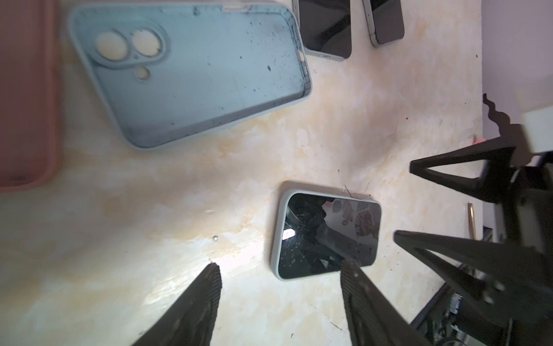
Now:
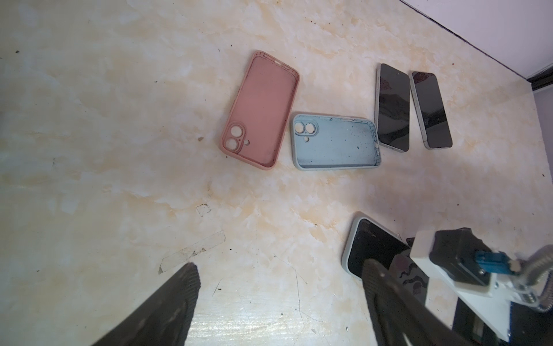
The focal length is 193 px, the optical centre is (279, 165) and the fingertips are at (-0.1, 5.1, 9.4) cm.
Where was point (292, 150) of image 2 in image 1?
[104, 112]
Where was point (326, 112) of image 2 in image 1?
out of view
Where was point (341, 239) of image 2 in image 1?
[265, 235]
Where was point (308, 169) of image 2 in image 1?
[168, 145]
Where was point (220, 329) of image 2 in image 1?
out of view
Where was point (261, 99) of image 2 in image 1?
out of view
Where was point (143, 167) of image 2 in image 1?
out of view
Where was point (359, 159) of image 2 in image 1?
[274, 90]
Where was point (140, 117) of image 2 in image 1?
out of view
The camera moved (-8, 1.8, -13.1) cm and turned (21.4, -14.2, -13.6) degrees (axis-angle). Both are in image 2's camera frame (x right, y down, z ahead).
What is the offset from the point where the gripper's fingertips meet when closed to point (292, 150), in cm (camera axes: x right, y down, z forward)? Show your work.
Same point in image 1: (104, 112)
Lens distortion: small
Corrected for the turn = (104, 112) rotated by (-21.4, 14.2, 13.6) degrees = (188, 161)
Shift in x = 188 - 292 = -104 px
Pixels from centre = 188 - 279 = -91 px
Depth = (focal length · move right - pixels from centre · move ahead) / shift = (193 · (-8) - (-91) · (-13.1)) / (-104) = (-1544 - 1192.1) / (-104) = -2736.1 / (-104) = 26.3 cm
Right of the camera ≈ 1.7 cm
Down from the camera ≈ -1.8 cm
Offset = (right, down, depth) - fingertips = (1.7, -1.8, 26.3) - (-0.1, 5.1, 9.4) = (1.8, -6.9, 16.9) cm
If I closed now, would that point be between the fingertips? no
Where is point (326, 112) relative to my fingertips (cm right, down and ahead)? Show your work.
Same point in image 1: out of view, so can't triangulate
Estimated depth ≈ 30.0 cm
Right of the camera ≈ 7.2 cm
Down from the camera ≈ -7.6 cm
Offset = (right, down, depth) - fingertips = (7.2, -7.6, 30.0) - (-0.1, 5.1, 9.4) = (7.3, -12.7, 20.6) cm
If I closed now, would that point be between the fingertips? no
